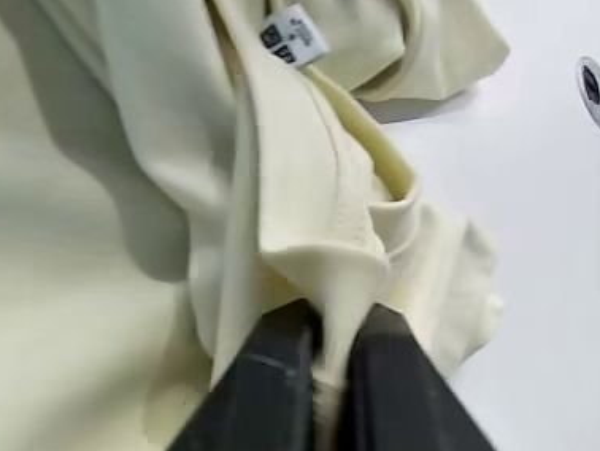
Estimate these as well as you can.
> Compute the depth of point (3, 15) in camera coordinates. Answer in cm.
Point (3, 15) sits 13.0 cm from the camera.
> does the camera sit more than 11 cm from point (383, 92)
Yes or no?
yes
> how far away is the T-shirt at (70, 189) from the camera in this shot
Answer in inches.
The T-shirt at (70, 189) appears at a camera distance of 4.9 in.
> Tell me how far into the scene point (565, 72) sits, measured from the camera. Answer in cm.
The z-distance from the camera to point (565, 72) is 33.7 cm.
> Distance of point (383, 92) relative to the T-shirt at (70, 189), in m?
Measured point to point, the T-shirt at (70, 189) and point (383, 92) are 0.126 m apart.
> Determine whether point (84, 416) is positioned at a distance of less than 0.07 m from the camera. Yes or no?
no
